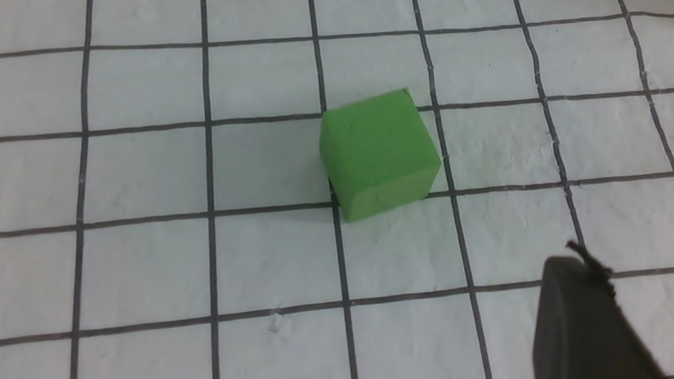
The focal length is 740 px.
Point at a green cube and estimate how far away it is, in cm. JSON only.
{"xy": [378, 153], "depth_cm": 27.0}
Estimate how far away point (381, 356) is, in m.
0.273
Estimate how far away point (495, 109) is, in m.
0.328
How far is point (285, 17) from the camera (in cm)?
34.0
